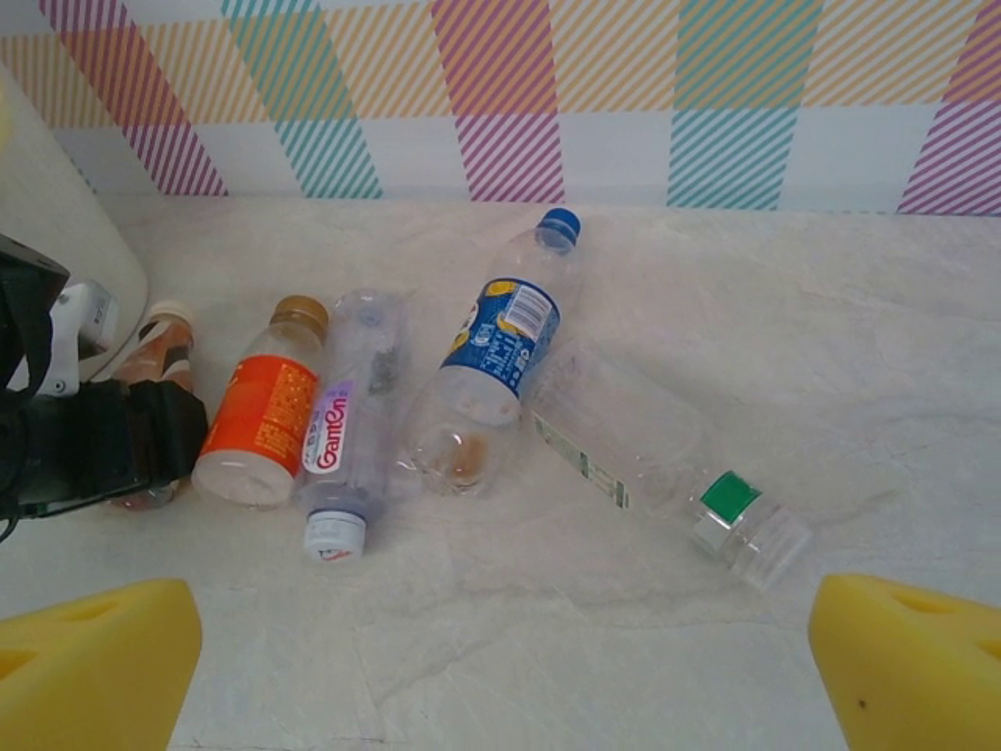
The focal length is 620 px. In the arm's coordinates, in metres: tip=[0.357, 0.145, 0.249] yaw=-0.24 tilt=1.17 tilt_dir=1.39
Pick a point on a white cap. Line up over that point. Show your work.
White cap: at (335, 532)
Going straight down, the gripper lands: below the picture
Offset right in the picture ≈ -0.116 m
Offset up in the picture ≈ 0.117 m
Picture right, in the arm's axes = (cos(yaw), sin(yaw)) = (cos(-0.24), sin(-0.24)) = (0.971, -0.238)
Picture up, in the arm's axes = (-sin(yaw), cos(yaw)) = (0.238, 0.971)
Move = offset right × picture right + offset up × picture up = -0.116 × (0.971, -0.238) + 0.117 × (0.238, 0.971) = (-0.085, 0.141) m
Target = tip + move = (0.357, 0.145) + (-0.085, 0.141) = (0.272, 0.286) m
Length of the move = √((-0.085)² + 0.141²) = 0.165 m
Lined up already (within 0.02 m)? 0.165 ≥ 0.02, so no
